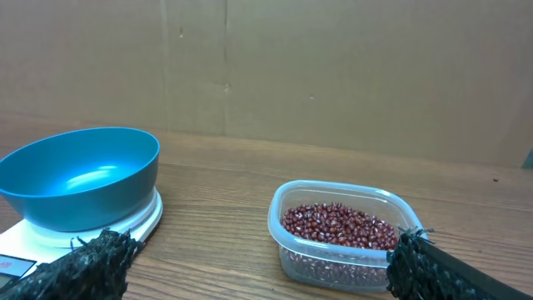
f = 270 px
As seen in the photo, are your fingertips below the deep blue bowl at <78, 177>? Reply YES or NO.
YES

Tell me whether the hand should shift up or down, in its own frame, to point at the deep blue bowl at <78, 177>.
down

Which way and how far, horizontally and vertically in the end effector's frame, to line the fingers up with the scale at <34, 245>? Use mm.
left by 252 mm; down by 147 mm

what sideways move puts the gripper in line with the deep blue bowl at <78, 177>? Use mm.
left by 261 mm

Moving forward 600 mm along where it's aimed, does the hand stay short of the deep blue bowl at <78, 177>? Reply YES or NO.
NO

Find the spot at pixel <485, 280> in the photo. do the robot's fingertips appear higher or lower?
higher

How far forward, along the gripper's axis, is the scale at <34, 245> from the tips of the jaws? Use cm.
14.9 cm

